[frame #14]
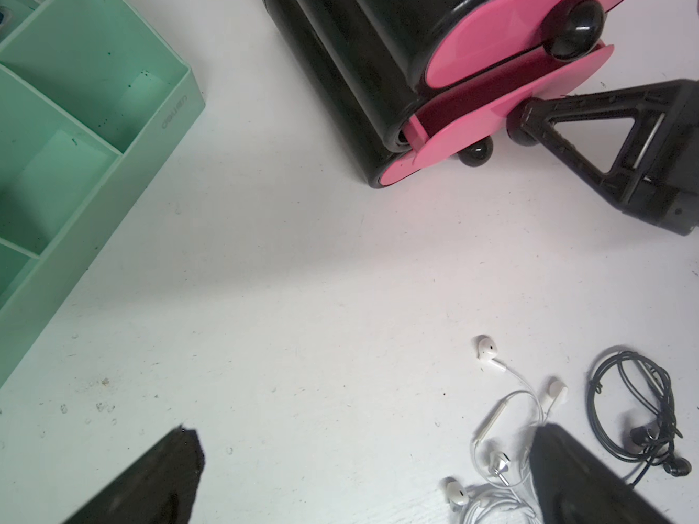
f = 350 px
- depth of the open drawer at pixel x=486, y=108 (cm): 21.5
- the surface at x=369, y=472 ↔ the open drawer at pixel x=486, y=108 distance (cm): 25.1
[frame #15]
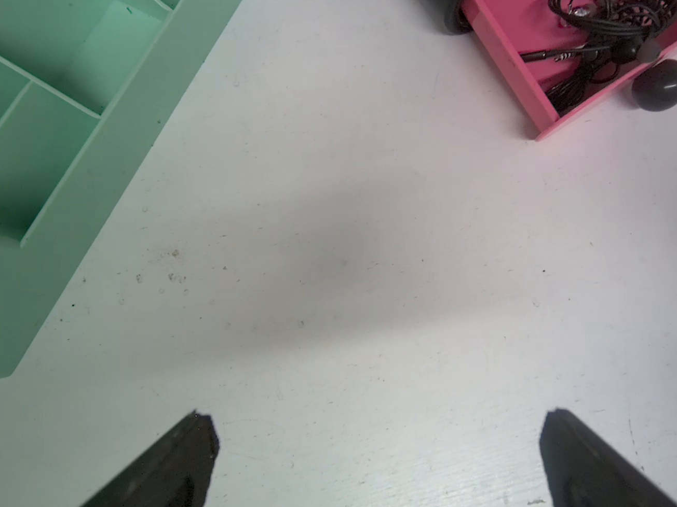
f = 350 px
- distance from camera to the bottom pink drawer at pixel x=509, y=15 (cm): 23.7
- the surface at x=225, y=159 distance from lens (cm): 25.7
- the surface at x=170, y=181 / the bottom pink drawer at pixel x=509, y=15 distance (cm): 27.2
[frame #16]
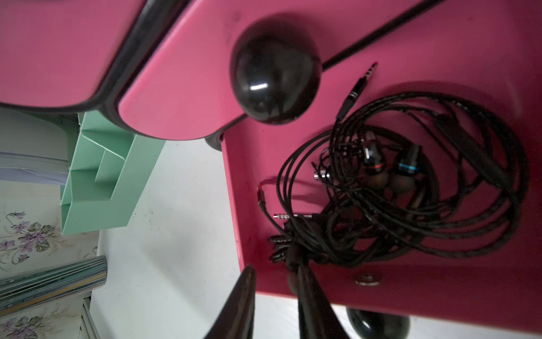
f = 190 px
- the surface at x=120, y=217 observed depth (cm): 35.9
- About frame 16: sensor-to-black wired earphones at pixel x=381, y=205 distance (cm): 10.1
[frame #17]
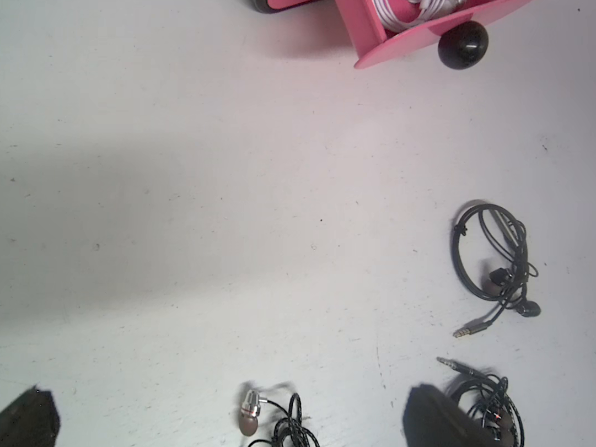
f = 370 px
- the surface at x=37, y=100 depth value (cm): 21.1
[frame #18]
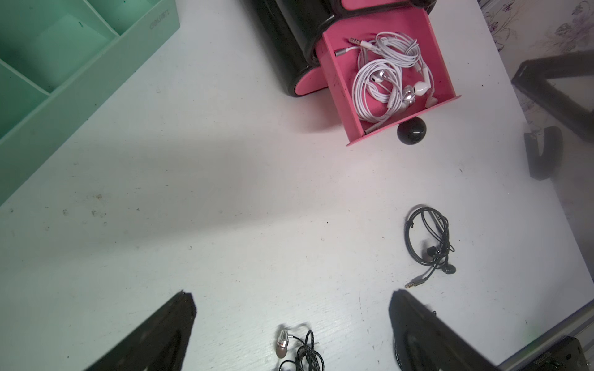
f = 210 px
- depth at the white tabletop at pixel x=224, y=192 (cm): 24.1
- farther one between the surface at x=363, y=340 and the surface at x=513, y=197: surface at x=513, y=197
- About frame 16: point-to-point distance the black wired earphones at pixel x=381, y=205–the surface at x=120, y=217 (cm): 43.8
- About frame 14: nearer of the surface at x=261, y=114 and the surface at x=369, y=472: surface at x=369, y=472
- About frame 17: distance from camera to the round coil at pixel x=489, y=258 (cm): 36.8
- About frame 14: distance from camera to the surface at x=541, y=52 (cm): 21.0
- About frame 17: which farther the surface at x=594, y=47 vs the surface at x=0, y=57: surface at x=594, y=47
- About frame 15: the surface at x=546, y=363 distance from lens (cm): 21.0
